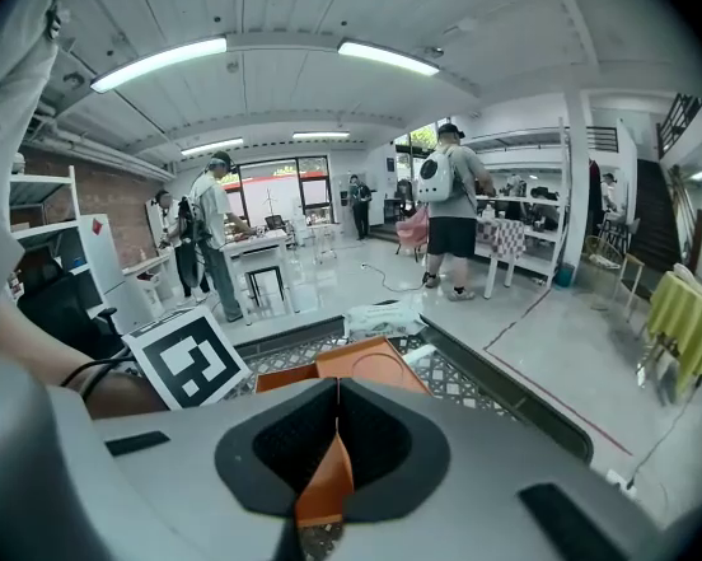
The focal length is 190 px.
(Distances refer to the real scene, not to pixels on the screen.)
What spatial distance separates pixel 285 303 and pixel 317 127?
12.892 ft

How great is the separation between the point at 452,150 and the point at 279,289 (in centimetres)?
243.7

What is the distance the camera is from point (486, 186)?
4.486 feet

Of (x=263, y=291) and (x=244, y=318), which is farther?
(x=263, y=291)

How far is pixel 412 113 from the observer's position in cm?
320.6

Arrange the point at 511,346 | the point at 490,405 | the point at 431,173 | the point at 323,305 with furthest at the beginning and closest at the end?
1. the point at 323,305
2. the point at 431,173
3. the point at 511,346
4. the point at 490,405

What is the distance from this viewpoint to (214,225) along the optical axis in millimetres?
1446

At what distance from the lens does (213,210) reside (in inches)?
55.42

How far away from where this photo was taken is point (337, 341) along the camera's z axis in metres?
0.480

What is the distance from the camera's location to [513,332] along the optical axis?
128.8cm

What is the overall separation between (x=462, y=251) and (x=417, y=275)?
2.932ft

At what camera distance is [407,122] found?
3512 mm

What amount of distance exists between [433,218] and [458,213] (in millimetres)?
263

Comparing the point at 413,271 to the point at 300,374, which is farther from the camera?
the point at 413,271

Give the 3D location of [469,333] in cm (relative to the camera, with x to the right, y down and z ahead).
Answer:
(94.3, 41.5, 136.4)

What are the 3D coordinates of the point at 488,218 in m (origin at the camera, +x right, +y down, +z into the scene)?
(1.494, -0.673, 1.797)

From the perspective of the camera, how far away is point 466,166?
1319 millimetres
